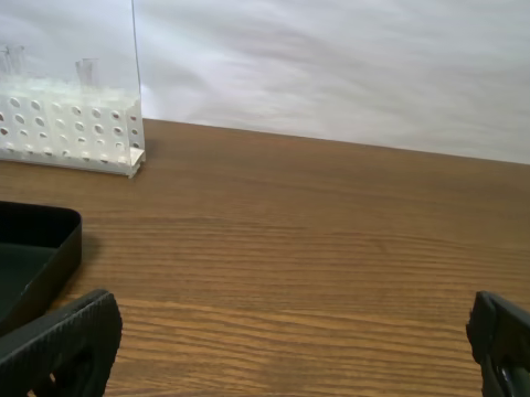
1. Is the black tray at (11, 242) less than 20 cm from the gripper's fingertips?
no
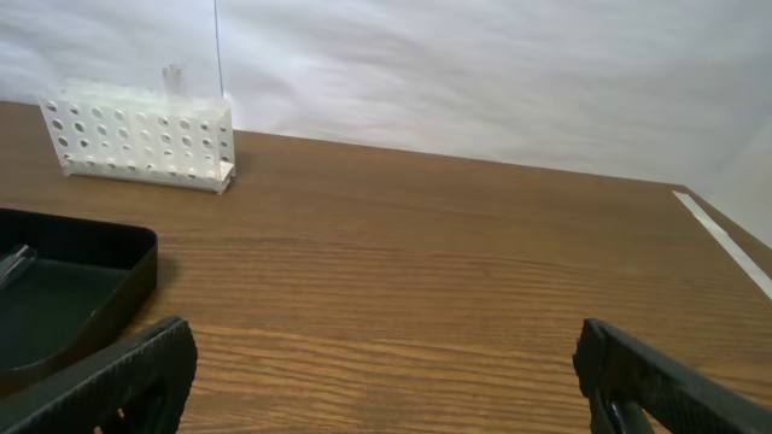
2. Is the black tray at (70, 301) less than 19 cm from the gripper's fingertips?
no
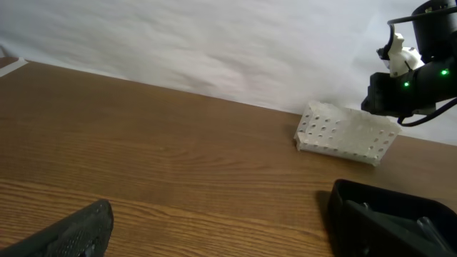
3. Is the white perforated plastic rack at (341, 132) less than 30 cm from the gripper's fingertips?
no
